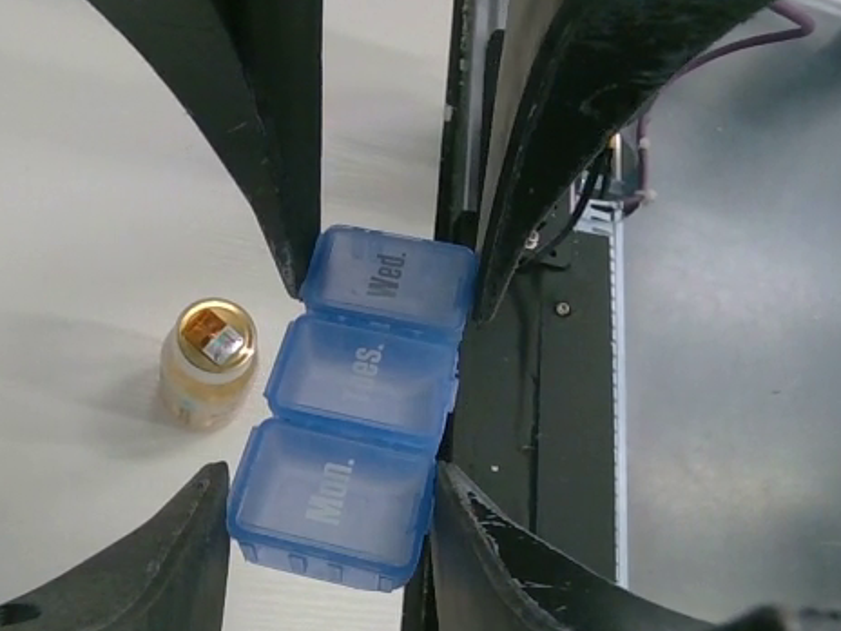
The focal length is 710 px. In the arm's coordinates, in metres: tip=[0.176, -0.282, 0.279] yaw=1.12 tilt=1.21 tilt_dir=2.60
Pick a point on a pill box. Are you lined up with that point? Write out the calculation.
Pill box: pixel (327, 506)
Where the gripper would land, going straight down: (333, 480)
Offset right in the image: about -0.001 m
Offset up in the image: about -0.006 m
Image right, in the arm's axes = (cos(yaw), sin(yaw)) = (cos(1.12), sin(1.12)) = (0.436, 0.900)
Image up, in the arm's axes = (-sin(yaw), cos(yaw)) = (-0.900, 0.436)
Move = offset right * image right + offset up * image up = -0.001 * (0.436, 0.900) + (-0.006) * (-0.900, 0.436) = (0.005, -0.004) m
Goal = tip + move = (0.176, -0.282) + (0.005, -0.004) = (0.181, -0.286) m
Distance to move = sqrt(0.005^2 + (-0.004)^2) = 0.006 m
Lined up (within 0.02 m)? 0.006 < 0.02, so yes
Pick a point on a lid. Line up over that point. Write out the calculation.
Lid: pixel (383, 385)
Where the gripper would land, going straight down: (333, 480)
Offset right in the image: about 0.012 m
Offset up in the image: about 0.023 m
Image right, in the arm's axes = (cos(yaw), sin(yaw)) = (cos(1.12), sin(1.12)) = (0.436, 0.900)
Image up, in the arm's axes = (-sin(yaw), cos(yaw)) = (-0.900, 0.436)
Move = offset right * image right + offset up * image up = 0.012 * (0.436, 0.900) + 0.023 * (-0.900, 0.436) = (-0.015, 0.021) m
Goal = tip + move = (0.176, -0.282) + (-0.015, 0.021) = (0.161, -0.261) m
Distance to move = sqrt((-0.015)^2 + 0.021^2) = 0.026 m
Lined up to begin with (within 0.02 m)? 0.026 >= 0.02, so no
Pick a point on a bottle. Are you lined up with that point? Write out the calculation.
Bottle: pixel (211, 345)
Where the gripper would land, going straight down: (333, 480)
Offset right in the image: about -0.020 m
Offset up in the image: about 0.099 m
Image right, in the arm's axes = (cos(yaw), sin(yaw)) = (cos(1.12), sin(1.12)) = (0.436, 0.900)
Image up, in the arm's axes = (-sin(yaw), cos(yaw)) = (-0.900, 0.436)
Move = offset right * image right + offset up * image up = -0.020 * (0.436, 0.900) + 0.099 * (-0.900, 0.436) = (-0.098, 0.025) m
Goal = tip + move = (0.176, -0.282) + (-0.098, 0.025) = (0.078, -0.257) m
Distance to move = sqrt((-0.098)^2 + 0.025^2) = 0.101 m
Lined up (within 0.02 m)? 0.101 >= 0.02, so no
